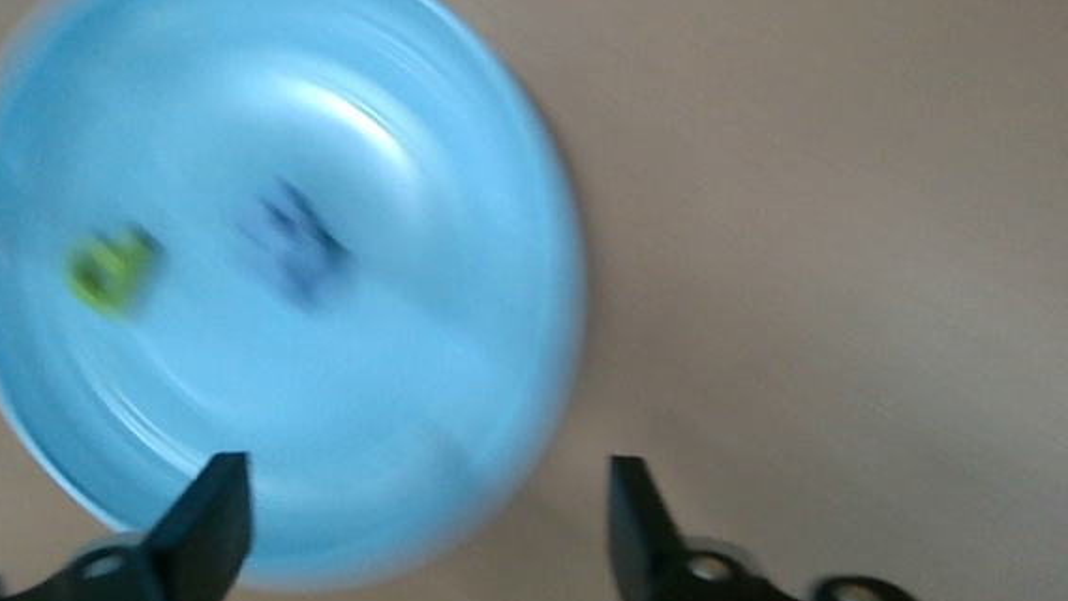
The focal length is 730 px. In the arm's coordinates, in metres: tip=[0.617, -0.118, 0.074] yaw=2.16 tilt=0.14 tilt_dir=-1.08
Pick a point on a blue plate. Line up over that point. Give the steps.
Blue plate: at (265, 222)
Where the gripper would land: (469, 415)
Gap right in the picture ≈ -0.068 m
Gap up in the picture ≈ 0.061 m
Picture right, in the arm's axes = (cos(yaw), sin(yaw)) = (cos(2.16), sin(2.16)) = (-0.556, 0.831)
Picture up, in the arm's axes = (-sin(yaw), cos(yaw)) = (-0.831, -0.556)
Move = gap right × picture right + gap up × picture up = -0.068 × (-0.556, 0.831) + 0.061 × (-0.831, -0.556) = (-0.013, -0.090) m
Goal = tip + move = (0.617, -0.118) + (-0.013, -0.090) = (0.604, -0.208) m
Length of the move = √((-0.013)² + (-0.090)²) = 0.091 m
Already lined up (within 0.02 m)? 0.091 ≥ 0.02, so no
